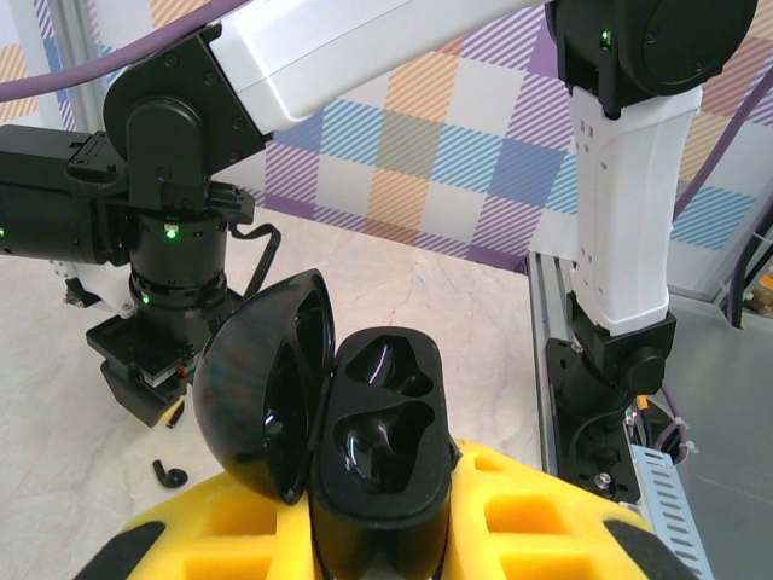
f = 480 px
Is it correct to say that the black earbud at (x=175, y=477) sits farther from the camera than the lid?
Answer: Yes
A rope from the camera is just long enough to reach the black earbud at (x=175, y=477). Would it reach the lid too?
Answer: Yes
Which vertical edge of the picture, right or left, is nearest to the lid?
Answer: Left
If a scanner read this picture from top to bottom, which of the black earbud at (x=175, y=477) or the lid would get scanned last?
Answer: The black earbud
